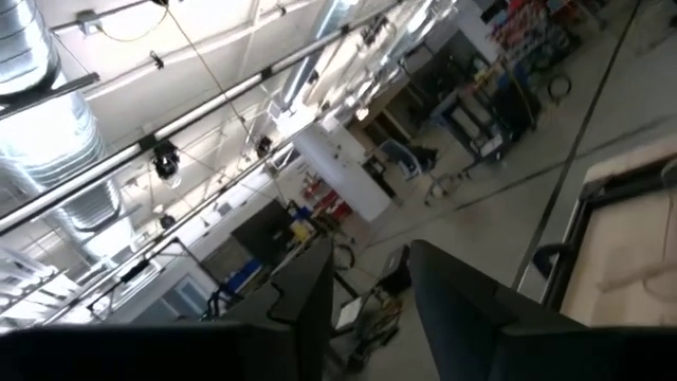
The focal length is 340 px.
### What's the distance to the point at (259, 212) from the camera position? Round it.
Depth: 3.3 meters.

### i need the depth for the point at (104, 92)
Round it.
Roughly 2.7 meters from the viewpoint.

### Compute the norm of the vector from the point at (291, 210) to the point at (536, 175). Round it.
It's about 2.3 meters.

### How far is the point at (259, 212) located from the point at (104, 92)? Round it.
Straight line: 1.6 meters.

